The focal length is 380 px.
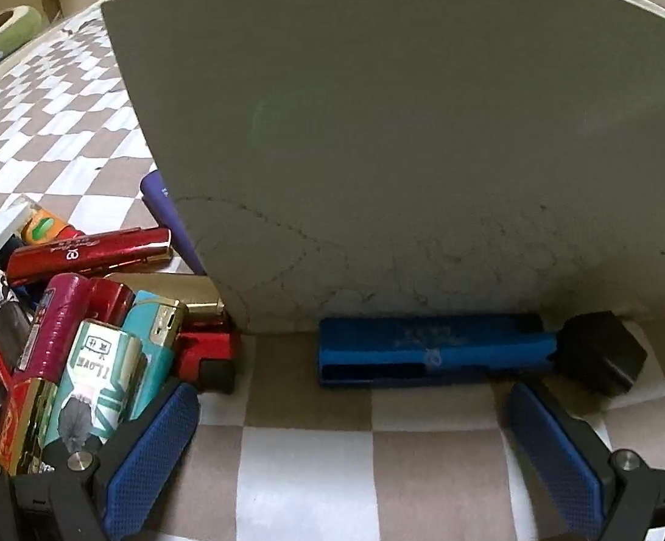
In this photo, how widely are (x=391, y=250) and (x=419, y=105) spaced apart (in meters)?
0.041

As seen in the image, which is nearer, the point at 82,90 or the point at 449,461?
the point at 449,461

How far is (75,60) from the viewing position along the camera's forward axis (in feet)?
1.195

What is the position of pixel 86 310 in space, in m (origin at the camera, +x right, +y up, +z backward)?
(-0.079, -0.012, -0.100)

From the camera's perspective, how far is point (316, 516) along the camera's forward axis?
0.085 metres

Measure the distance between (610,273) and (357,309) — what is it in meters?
0.085

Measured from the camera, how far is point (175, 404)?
0.305ft

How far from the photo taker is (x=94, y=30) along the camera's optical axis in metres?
0.465

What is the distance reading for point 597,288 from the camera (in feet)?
0.340

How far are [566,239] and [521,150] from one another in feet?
0.115

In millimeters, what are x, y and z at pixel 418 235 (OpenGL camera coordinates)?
(21, 9, -89)

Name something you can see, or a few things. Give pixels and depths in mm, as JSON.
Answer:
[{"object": "black block", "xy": [604, 353], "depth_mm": 93}, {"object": "long blue lighter", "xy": [433, 350], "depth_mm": 109}, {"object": "box", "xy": [446, 131], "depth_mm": 66}]

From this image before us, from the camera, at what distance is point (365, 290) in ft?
0.354

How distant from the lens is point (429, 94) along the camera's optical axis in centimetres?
6.0

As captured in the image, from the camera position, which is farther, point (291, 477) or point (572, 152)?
point (291, 477)

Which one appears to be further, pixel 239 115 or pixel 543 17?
pixel 239 115

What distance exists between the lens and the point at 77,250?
132 mm

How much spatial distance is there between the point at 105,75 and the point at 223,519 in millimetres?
421
